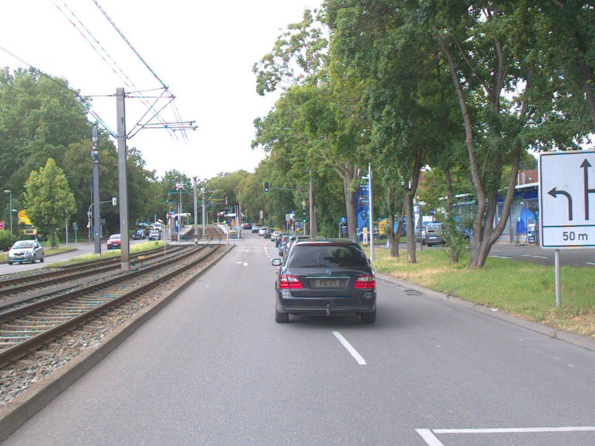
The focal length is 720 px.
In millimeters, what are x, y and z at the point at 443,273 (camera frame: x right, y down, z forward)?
(4401, 1455, 21787)

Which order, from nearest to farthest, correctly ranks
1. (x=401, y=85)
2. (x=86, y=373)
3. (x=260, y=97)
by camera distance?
(x=86, y=373) → (x=401, y=85) → (x=260, y=97)

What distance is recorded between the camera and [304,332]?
11.6 meters

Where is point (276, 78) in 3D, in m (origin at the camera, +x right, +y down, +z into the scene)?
(-1.35, -8.64, 45.16)

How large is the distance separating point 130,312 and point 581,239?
824cm

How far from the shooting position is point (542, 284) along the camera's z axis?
14.8 metres

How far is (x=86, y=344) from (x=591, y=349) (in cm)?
677

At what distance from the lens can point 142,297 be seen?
1721cm

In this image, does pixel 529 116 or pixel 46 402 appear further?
pixel 529 116

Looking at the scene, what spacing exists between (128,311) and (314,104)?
620 inches

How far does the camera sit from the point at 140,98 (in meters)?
31.1

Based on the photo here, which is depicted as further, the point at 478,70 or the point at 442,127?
the point at 442,127

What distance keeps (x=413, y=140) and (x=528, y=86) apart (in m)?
3.95

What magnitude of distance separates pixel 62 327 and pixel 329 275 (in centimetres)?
455

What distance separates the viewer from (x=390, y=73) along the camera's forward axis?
21.8 m

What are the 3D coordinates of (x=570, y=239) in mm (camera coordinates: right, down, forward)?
(4693, 271, 12501)

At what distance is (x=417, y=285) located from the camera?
20.4 m

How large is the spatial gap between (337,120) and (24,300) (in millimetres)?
14513

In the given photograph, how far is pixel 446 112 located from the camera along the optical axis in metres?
23.3

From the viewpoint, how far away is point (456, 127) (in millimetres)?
24990

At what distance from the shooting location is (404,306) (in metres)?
15.8

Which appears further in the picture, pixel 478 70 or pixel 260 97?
pixel 260 97

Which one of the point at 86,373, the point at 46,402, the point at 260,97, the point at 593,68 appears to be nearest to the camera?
the point at 46,402
